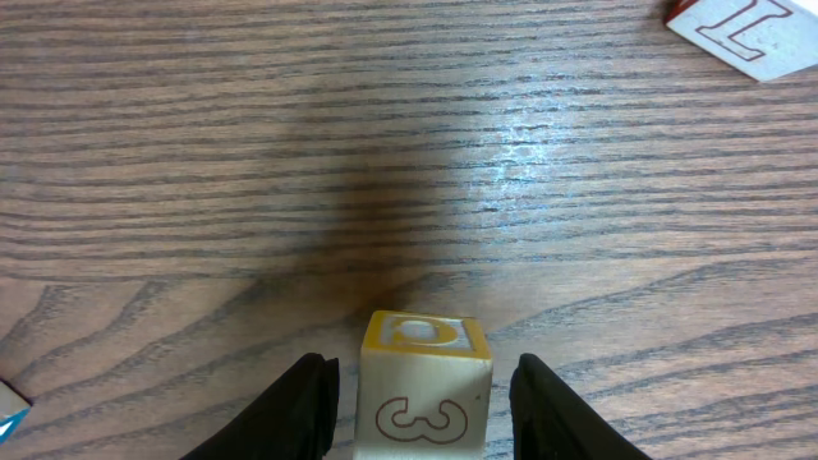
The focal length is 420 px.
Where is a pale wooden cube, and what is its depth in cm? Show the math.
Location: (424, 377)
Edges: (360, 384), (488, 393)
Size in the image = √((488 − 360)² + (393 − 384)²) = 128 px
Actual size ≈ 2.6 cm
Depth = focal length × actual size ÷ size in the image = 420 × 2.6 ÷ 128 = 8.5 cm
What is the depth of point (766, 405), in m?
0.12
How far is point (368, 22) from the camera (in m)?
0.11
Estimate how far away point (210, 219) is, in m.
0.12
